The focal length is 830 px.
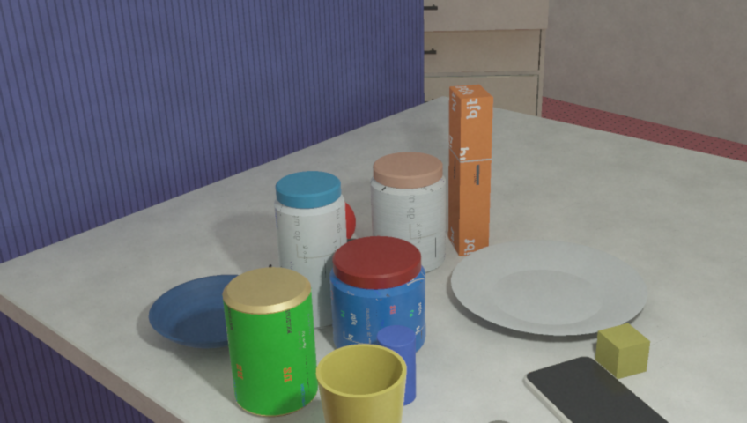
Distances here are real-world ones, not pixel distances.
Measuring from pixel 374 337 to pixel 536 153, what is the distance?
59.9 cm

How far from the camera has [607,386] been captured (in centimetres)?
72.3

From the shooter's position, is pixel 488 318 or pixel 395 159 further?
pixel 395 159

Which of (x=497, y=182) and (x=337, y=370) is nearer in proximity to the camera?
(x=337, y=370)

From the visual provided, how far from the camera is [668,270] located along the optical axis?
0.922 m

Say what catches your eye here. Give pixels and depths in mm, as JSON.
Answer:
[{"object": "can", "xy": [271, 341], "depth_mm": 676}, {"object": "jar", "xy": [410, 203], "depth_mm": 887}]

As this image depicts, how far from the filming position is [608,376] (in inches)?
28.96

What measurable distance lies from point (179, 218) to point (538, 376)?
55.0 cm

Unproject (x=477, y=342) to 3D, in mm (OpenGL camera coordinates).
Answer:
(101, -127, -806)

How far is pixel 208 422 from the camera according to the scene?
70.8cm

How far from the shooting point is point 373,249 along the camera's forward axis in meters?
0.782

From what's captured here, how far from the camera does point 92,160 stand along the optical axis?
1.105m

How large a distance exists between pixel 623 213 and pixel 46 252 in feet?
2.363

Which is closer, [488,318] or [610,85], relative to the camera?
[488,318]

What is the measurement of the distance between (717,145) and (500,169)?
2.341 metres

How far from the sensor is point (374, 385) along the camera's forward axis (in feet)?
2.073

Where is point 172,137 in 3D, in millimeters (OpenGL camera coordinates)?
(-288, 105, -1191)

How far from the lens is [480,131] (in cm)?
90.8
